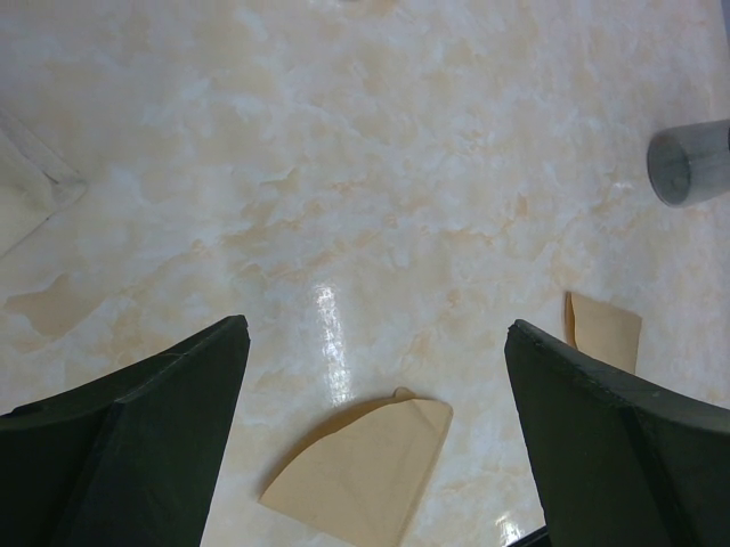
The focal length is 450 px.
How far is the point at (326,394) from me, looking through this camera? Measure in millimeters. 299mm
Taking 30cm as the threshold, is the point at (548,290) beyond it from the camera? Yes
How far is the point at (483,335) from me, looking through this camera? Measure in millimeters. 364mm
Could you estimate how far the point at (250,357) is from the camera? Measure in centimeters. 27.8cm
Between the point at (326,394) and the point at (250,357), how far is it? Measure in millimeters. 58mm
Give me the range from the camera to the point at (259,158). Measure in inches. 11.4in
